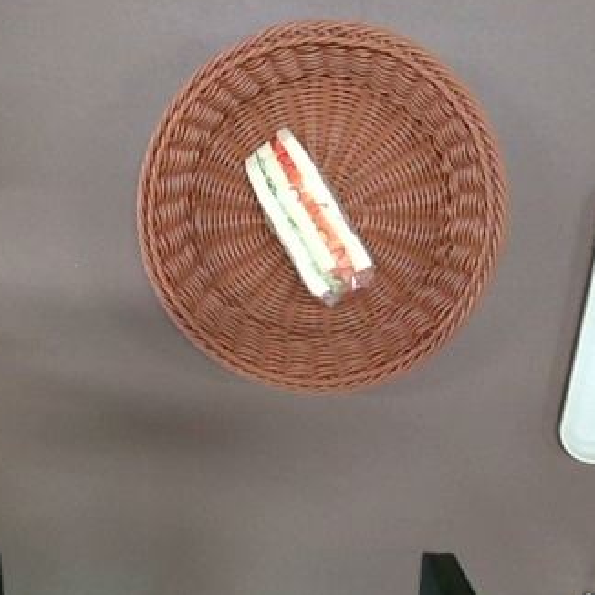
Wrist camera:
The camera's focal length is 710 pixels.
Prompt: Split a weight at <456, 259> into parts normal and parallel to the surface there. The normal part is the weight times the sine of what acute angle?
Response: roughly 38°

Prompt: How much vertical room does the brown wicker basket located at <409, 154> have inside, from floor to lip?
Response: roughly 4.4 cm

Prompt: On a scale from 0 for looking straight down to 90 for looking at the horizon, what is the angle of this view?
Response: roughly 12°

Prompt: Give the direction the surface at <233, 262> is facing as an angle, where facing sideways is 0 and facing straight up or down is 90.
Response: roughly 87°

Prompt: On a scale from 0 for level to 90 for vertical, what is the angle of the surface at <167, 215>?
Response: roughly 54°

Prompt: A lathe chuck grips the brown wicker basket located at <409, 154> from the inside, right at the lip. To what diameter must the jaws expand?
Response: roughly 27.8 cm

